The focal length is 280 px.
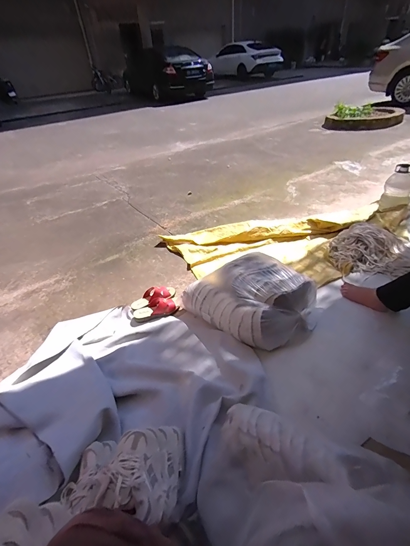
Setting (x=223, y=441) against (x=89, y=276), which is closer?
(x=223, y=441)

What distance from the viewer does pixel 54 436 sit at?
86.9 centimetres

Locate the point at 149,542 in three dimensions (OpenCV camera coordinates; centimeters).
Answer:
(-8.0, 39.2, 40.1)

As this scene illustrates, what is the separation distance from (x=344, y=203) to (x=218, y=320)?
1643mm

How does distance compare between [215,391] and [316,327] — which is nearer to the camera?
[215,391]

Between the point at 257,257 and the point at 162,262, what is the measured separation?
2.323 feet

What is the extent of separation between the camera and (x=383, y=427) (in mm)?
695

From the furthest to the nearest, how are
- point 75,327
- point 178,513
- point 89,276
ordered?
point 89,276 > point 75,327 > point 178,513

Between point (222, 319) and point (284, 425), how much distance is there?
1.574ft

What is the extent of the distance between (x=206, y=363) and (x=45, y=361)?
0.67 metres

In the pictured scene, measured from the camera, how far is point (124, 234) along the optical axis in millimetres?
2116

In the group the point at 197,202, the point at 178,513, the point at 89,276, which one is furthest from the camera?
the point at 197,202

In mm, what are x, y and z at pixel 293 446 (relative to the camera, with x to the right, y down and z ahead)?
(213, 416, 660)

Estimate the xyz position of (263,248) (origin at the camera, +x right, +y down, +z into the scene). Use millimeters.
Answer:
(358, -149, 1682)

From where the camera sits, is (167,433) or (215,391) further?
(215,391)

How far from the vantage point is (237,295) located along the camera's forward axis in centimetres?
110.2

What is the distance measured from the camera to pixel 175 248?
1.81m

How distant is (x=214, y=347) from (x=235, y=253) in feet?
2.45

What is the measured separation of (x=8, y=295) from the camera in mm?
1656

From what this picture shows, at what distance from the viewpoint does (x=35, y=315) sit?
150.8 centimetres

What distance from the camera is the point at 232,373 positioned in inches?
38.28

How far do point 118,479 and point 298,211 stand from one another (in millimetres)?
2000

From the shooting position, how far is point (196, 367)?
1066 mm
